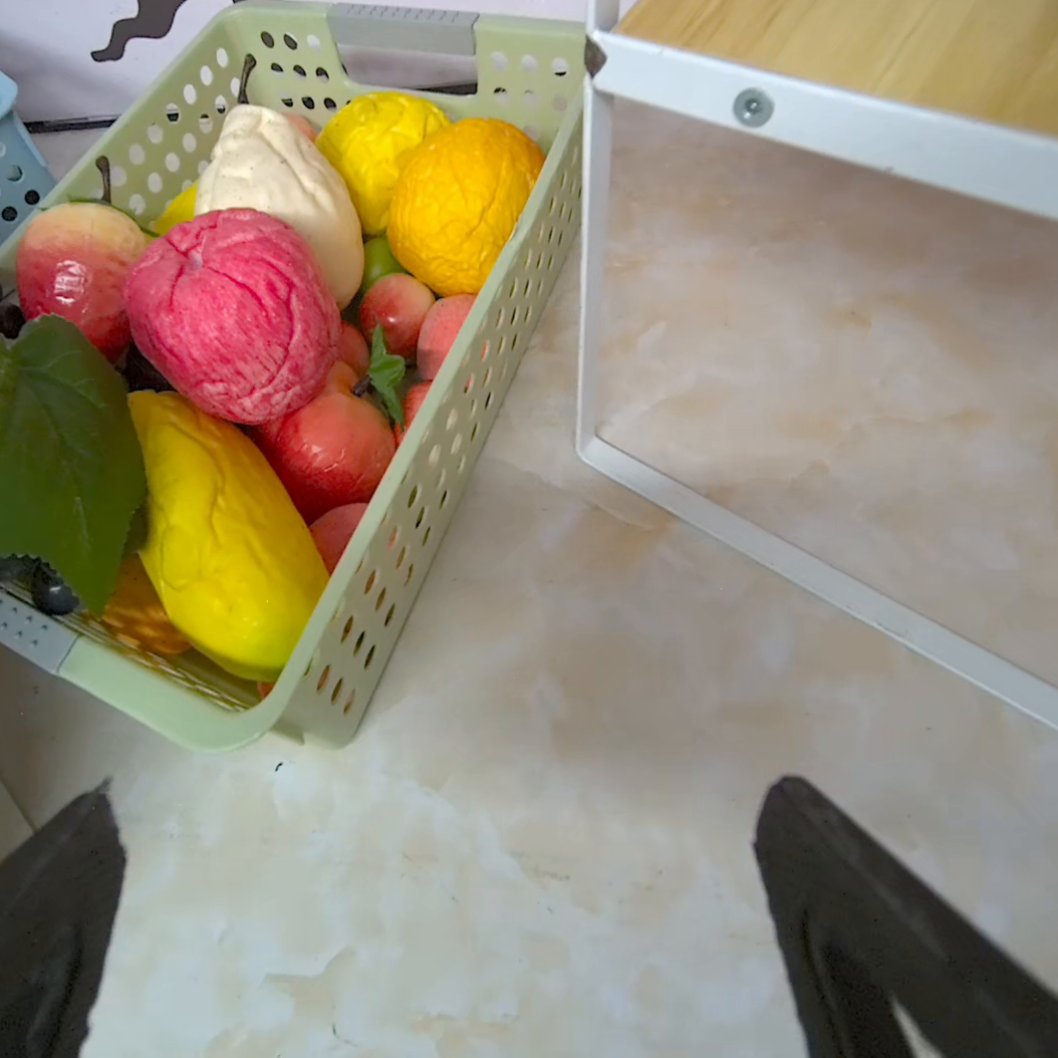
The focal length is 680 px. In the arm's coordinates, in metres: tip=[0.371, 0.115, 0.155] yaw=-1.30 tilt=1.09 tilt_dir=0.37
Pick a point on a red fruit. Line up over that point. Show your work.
Red fruit: pixel (397, 303)
Spot straight below the gripper: (522, 889)
Offset right in the picture ≈ -0.035 m
Offset up in the picture ≈ 0.200 m
Picture right, in the arm's axes = (cos(yaw), sin(yaw)) = (cos(-1.30), sin(-1.30)) = (0.267, -0.964)
Picture up, in the arm's axes = (-sin(yaw), cos(yaw)) = (0.964, 0.267)
Move = offset right × picture right + offset up × picture up = -0.035 × (0.267, -0.964) + 0.200 × (0.964, 0.267) = (0.183, 0.087) m
Target = tip + move = (0.371, 0.115) + (0.183, 0.087) = (0.554, 0.202) m
Distance to move = √(0.183² + 0.087²) = 0.203 m
Lined up to begin with (within 0.02 m)? 0.203 ≥ 0.02, so no
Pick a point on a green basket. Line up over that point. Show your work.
Green basket: pixel (182, 697)
Spot straight below the gripper: (522, 889)
Offset right in the picture ≈ -0.077 m
Offset up in the picture ≈ 0.036 m
Picture right, in the arm's axes = (cos(yaw), sin(yaw)) = (cos(-1.30), sin(-1.30)) = (0.267, -0.964)
Picture up, in the arm's axes = (-sin(yaw), cos(yaw)) = (0.964, 0.267)
Move = offset right × picture right + offset up × picture up = -0.077 × (0.267, -0.964) + 0.036 × (0.964, 0.267) = (0.014, 0.084) m
Target = tip + move = (0.371, 0.115) + (0.014, 0.084) = (0.385, 0.199) m
Distance to move = √(0.014² + 0.084²) = 0.085 m
Lined up to begin with (within 0.02 m)? 0.085 ≥ 0.02, so no
